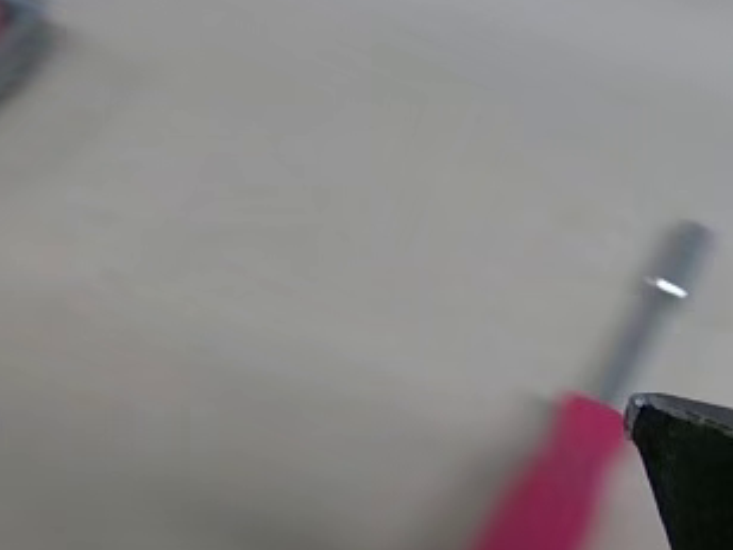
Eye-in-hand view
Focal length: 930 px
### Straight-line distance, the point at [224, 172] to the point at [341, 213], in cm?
3.7 centimeters

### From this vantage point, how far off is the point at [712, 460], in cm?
8.9 centimeters

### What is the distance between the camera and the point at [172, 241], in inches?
10.0 inches

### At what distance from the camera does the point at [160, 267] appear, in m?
0.246 meters

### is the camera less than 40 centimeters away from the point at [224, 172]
yes

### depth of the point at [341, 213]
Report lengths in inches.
10.7 inches

